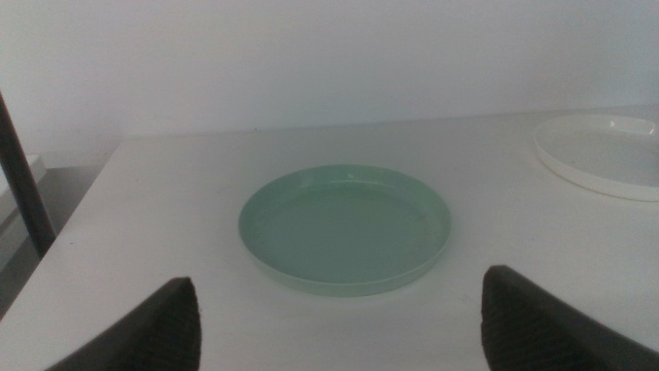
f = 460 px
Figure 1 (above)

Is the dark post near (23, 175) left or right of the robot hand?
Left.
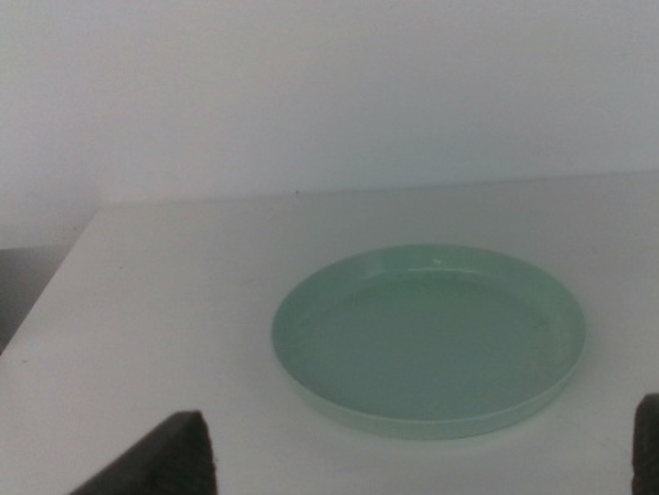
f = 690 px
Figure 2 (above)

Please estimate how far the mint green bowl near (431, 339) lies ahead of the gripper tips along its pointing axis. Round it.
About 0.28 meters.
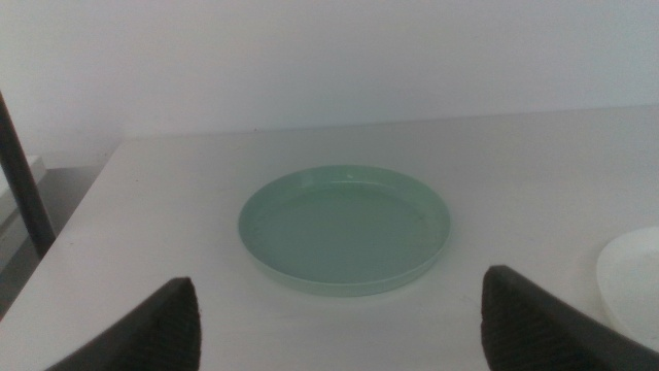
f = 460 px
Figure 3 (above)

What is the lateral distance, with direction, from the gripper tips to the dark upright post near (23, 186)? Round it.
Left: 0.26 meters.
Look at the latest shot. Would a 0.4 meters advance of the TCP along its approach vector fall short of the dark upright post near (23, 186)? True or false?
False.
